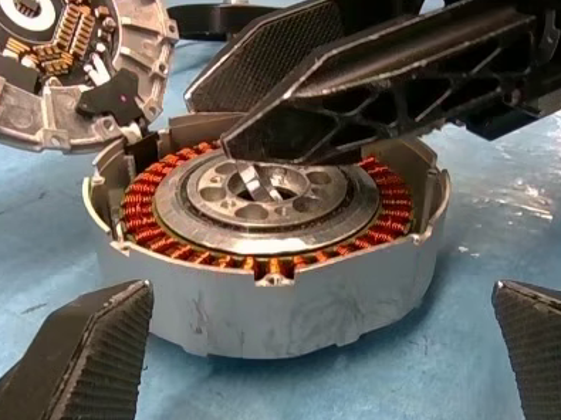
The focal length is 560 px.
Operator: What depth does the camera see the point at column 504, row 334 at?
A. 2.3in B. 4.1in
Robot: B.
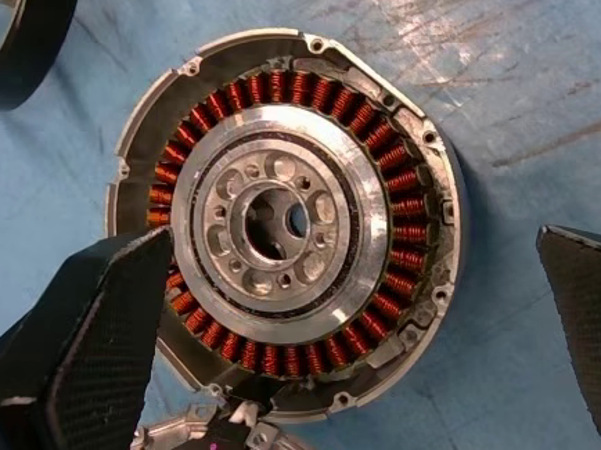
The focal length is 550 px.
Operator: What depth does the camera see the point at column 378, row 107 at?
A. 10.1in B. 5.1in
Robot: B.
